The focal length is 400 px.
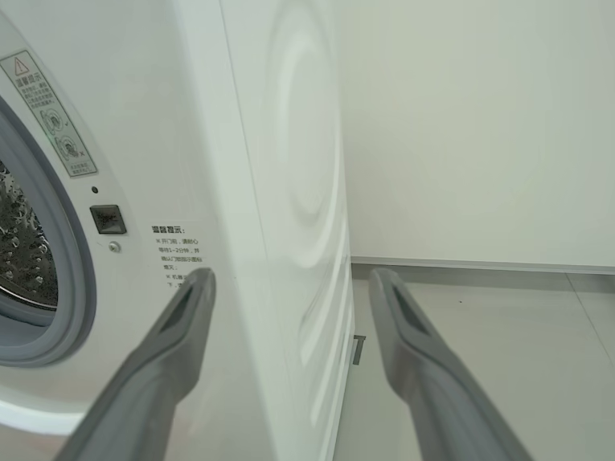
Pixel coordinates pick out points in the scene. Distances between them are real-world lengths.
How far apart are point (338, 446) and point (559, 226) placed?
57.8cm

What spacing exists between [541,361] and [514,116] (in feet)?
1.389

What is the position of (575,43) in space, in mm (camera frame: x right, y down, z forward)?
(410, -287, 661)

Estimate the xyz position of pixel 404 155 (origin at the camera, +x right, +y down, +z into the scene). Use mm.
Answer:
(179, -142, 782)

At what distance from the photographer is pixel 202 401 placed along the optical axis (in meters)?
0.286

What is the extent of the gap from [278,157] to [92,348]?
8.88 inches

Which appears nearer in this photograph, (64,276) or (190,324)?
(190,324)

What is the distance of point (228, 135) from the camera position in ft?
0.728

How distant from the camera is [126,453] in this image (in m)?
0.056

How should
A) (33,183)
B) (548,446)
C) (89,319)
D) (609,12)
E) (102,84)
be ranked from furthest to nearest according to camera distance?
(609,12), (548,446), (89,319), (33,183), (102,84)

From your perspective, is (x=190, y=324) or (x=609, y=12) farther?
(x=609, y=12)

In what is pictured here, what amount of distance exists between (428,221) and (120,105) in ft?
2.336

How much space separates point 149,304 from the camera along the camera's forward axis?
0.269m

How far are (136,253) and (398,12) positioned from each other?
62.6cm

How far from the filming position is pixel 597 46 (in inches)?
25.78

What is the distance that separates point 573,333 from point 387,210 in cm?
41.3

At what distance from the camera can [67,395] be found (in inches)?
14.07

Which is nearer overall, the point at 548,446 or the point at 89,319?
the point at 89,319

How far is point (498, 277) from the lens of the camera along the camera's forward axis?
3.035ft

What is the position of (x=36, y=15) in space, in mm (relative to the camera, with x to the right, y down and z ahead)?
(-133, -106, 190)

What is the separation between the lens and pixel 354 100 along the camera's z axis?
759 mm

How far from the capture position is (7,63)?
0.722 ft

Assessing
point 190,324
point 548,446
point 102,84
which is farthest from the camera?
point 548,446
